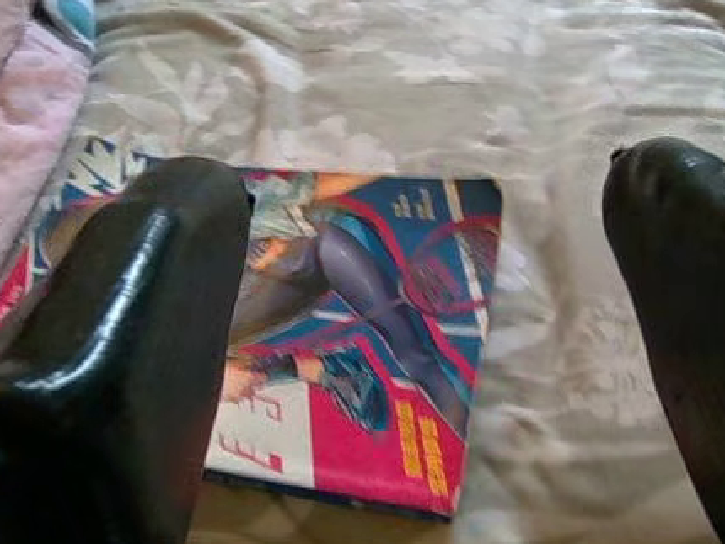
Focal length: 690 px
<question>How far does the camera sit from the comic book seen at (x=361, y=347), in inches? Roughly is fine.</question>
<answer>11 in</answer>
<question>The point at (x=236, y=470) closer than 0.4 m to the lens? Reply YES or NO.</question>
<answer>YES</answer>
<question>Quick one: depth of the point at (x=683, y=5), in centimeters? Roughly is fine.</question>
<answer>44 cm</answer>
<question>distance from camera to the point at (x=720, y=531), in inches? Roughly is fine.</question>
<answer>3 in</answer>
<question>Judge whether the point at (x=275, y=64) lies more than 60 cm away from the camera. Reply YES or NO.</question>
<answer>NO</answer>
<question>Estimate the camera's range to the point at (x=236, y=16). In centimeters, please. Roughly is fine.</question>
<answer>45 cm</answer>
